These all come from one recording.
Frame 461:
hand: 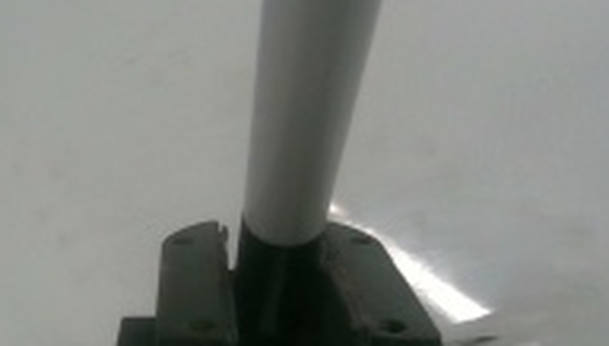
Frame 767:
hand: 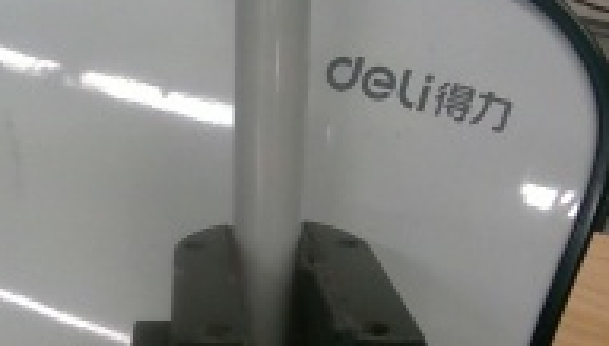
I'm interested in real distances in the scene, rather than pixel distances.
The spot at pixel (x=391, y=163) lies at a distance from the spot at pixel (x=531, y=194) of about two centimetres.
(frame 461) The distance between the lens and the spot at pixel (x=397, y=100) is thirteen centimetres.
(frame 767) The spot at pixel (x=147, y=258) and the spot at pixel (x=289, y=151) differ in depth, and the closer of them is the spot at pixel (x=289, y=151).
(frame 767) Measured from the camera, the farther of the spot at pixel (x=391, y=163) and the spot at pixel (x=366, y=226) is the spot at pixel (x=391, y=163).
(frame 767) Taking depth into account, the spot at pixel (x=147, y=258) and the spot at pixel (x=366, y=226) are four centimetres apart.
